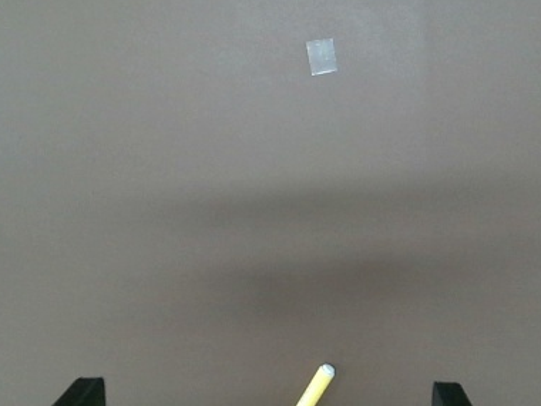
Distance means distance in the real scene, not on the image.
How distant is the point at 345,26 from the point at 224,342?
32.3cm

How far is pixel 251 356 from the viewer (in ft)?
1.817

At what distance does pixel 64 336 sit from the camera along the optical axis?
572mm

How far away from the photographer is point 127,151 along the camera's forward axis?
20.77 inches

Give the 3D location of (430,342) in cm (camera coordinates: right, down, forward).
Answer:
(15.6, 13.5, 53.0)

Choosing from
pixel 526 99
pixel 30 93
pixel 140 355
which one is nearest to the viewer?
pixel 526 99

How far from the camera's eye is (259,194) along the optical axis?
52.1 centimetres

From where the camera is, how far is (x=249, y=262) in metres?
0.535

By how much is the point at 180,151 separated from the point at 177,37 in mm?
104

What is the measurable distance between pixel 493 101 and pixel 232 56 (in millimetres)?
238

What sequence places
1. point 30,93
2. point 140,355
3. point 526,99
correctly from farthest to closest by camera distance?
point 140,355
point 30,93
point 526,99

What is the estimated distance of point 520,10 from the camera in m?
0.462

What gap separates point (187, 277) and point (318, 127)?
0.632 ft

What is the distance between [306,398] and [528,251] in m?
0.256

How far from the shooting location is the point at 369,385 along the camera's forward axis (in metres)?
0.545

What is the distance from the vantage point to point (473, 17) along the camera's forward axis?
46.8 centimetres

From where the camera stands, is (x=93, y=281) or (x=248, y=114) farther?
(x=93, y=281)

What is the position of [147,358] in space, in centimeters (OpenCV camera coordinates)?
(-12.3, 15.5, 56.7)

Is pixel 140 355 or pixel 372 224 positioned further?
pixel 140 355

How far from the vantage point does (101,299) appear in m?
0.560

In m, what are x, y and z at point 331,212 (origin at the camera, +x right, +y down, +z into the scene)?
(0.057, 0.009, 0.517)

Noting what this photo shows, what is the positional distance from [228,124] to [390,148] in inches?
5.94

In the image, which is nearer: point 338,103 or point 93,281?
point 338,103
